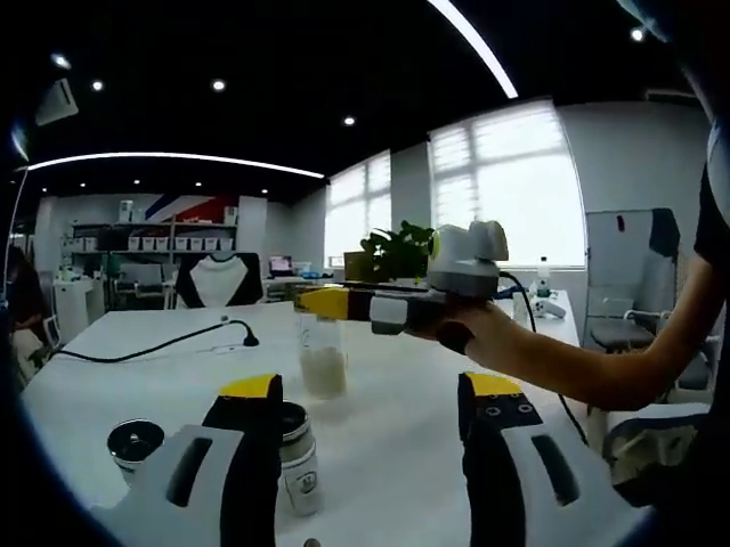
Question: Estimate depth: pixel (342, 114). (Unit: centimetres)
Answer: approx. 272.1 cm

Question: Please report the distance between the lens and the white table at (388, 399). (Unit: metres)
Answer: approx. 0.285 m

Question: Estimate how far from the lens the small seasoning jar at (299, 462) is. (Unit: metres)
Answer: approx. 0.099 m

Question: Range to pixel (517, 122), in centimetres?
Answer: approx. 184.7 cm

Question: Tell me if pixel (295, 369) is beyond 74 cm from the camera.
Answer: no

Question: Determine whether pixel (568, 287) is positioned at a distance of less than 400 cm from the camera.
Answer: yes

